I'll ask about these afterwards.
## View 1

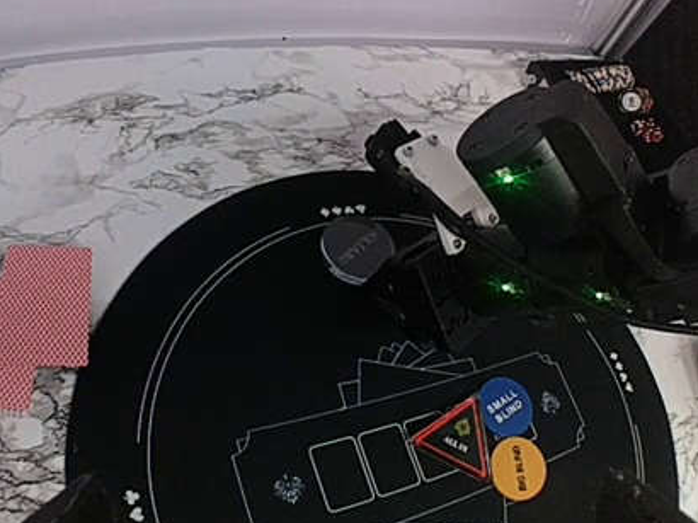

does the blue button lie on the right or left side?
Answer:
right
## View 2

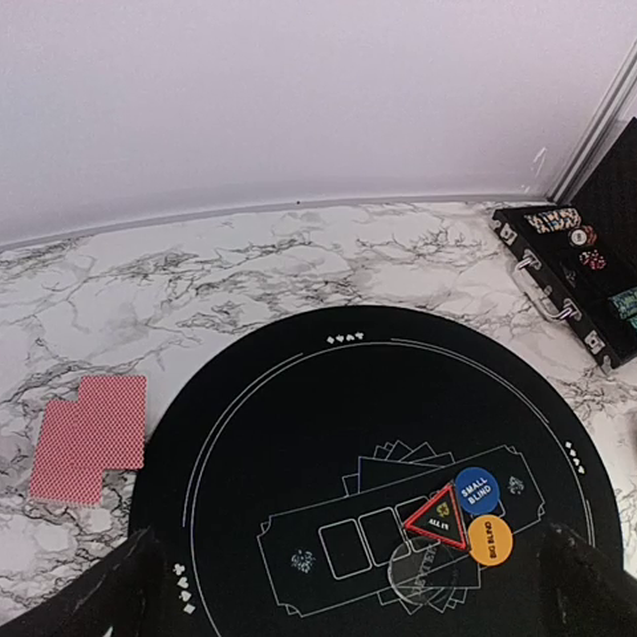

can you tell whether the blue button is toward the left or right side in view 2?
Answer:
right
